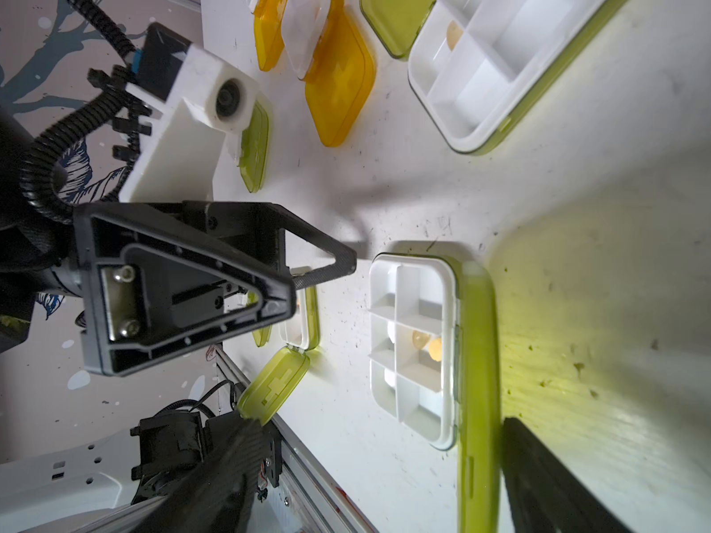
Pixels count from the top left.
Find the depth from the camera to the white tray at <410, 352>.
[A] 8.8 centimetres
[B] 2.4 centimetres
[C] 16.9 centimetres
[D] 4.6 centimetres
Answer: C
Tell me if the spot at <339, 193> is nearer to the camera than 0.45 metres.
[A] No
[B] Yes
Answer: B
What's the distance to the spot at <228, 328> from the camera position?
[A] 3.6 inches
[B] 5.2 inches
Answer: B
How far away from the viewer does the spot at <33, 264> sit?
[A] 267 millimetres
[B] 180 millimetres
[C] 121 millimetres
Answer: B
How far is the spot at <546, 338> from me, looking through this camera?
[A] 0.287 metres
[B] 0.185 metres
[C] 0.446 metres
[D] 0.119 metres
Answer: D
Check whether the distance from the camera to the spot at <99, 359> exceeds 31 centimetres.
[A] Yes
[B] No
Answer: B
